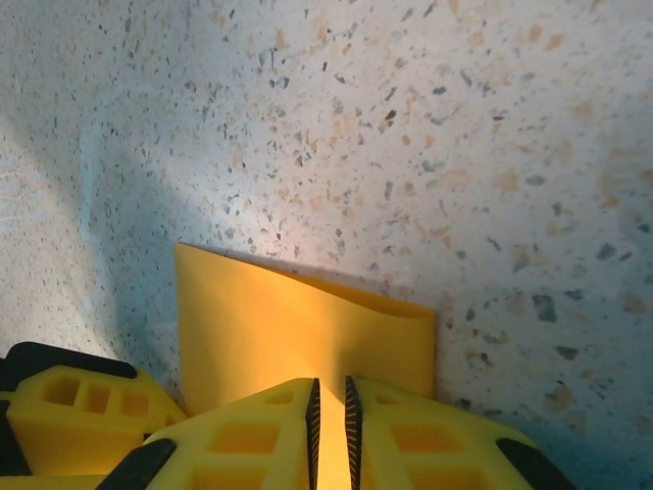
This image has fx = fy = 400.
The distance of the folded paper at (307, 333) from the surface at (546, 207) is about 2.4 inches.
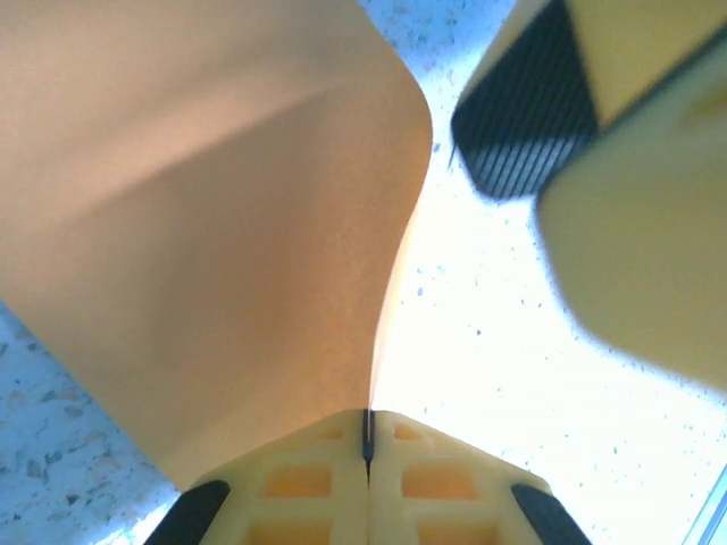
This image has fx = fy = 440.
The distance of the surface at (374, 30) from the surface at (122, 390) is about 4.3 inches.
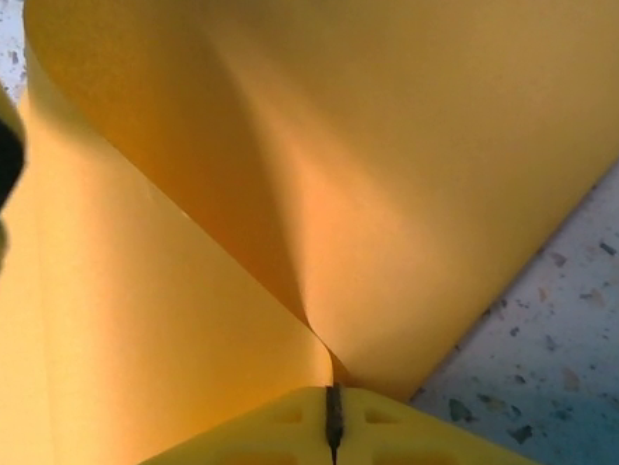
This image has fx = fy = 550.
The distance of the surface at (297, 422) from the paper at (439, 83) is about 2.2 inches.
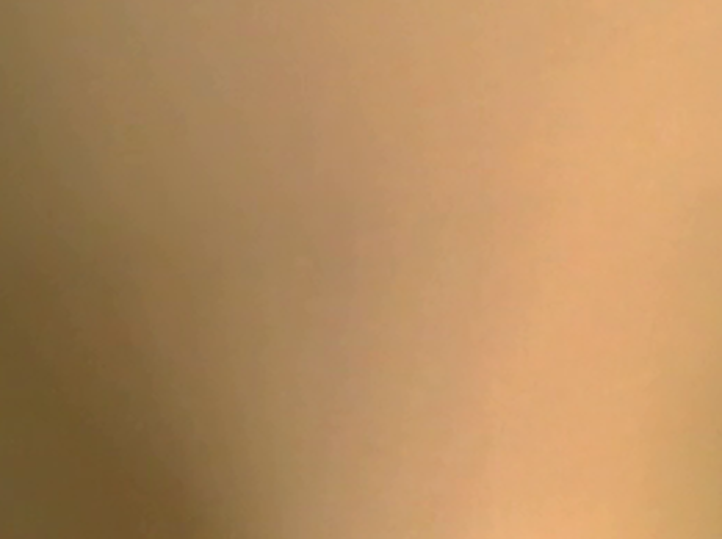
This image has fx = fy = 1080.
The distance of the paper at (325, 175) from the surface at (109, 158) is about 0.7 inches.
